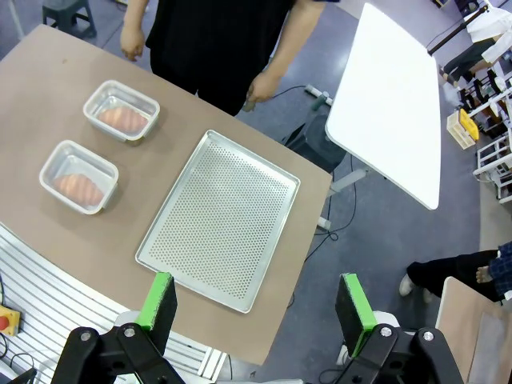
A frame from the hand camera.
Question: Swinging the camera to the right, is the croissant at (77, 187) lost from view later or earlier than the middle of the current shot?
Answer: Earlier.

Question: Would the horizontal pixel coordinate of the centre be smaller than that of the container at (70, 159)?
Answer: No.

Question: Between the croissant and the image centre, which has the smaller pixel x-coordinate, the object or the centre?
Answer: The object.

